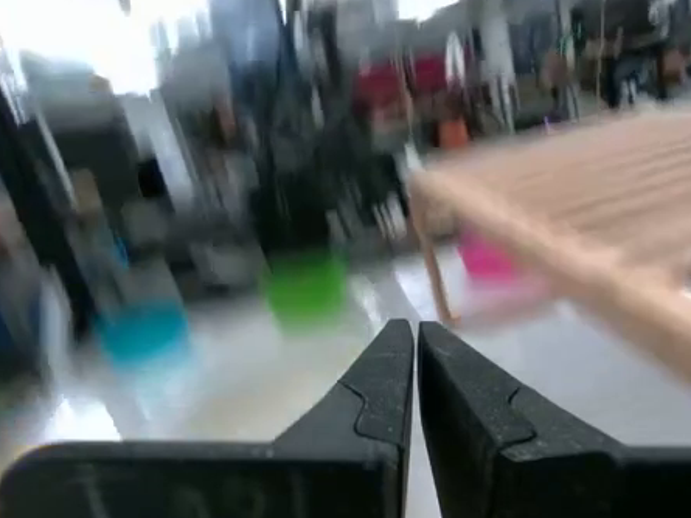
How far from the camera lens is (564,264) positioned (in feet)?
0.716

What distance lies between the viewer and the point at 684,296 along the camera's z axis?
16.4 cm

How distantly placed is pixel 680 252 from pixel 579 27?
11.397ft

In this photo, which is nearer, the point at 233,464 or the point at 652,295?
the point at 233,464

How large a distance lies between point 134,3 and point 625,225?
2.474 meters

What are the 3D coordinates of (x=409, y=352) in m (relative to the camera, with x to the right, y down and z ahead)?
(0.011, 0.016, 0.087)

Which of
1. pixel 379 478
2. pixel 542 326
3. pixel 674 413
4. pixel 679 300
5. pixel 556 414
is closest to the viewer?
pixel 379 478

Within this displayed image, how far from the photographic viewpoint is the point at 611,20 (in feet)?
10.147

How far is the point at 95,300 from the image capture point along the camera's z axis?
2.540 ft

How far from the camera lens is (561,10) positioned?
3027 mm

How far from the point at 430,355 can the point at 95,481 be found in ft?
0.194

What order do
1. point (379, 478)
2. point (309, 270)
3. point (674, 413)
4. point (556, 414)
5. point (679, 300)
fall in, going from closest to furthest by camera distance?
1. point (379, 478)
2. point (556, 414)
3. point (679, 300)
4. point (674, 413)
5. point (309, 270)

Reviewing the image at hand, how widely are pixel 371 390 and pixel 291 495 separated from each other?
0.124 feet

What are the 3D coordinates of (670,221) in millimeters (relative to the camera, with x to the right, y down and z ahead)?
(156, -18, 234)

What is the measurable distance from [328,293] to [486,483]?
2.369 ft

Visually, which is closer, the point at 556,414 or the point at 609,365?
the point at 556,414

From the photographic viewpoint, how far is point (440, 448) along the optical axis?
0.261 feet

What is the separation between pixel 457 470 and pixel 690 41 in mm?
4147

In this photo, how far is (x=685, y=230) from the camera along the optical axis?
0.217m

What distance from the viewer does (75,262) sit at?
76.1 cm

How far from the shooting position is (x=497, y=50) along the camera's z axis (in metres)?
2.968

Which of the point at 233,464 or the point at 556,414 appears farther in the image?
the point at 556,414

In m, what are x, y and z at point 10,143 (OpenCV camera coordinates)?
(-0.476, -0.164, 0.731)
